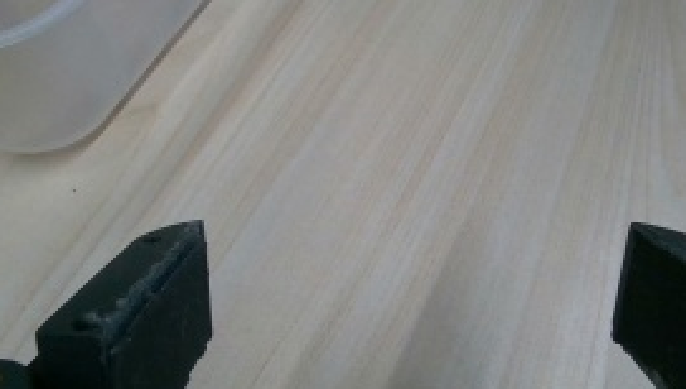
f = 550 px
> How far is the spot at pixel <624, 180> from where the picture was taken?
I'd say 18.1 centimeters.
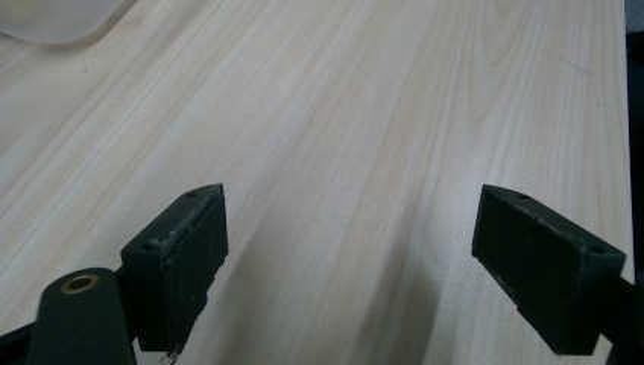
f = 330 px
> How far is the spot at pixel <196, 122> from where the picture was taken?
I'd say 13.8 centimeters.
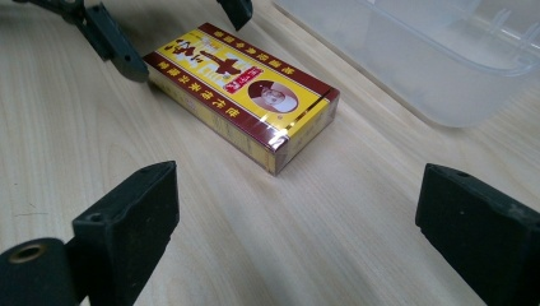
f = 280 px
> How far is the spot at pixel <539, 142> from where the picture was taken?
I'd say 16.5 centimeters.
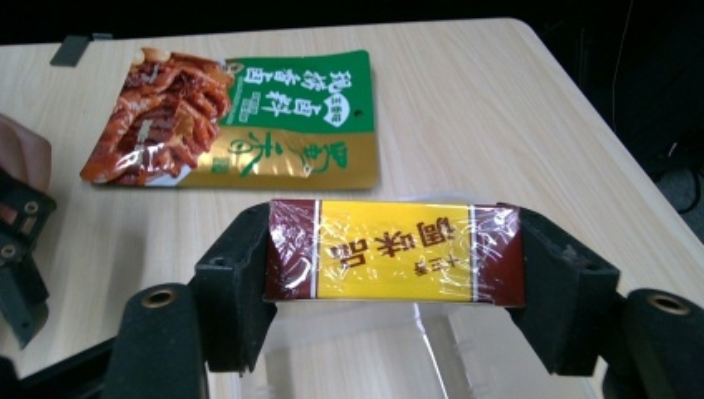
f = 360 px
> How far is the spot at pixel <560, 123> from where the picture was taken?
I'd say 36.3 centimeters.
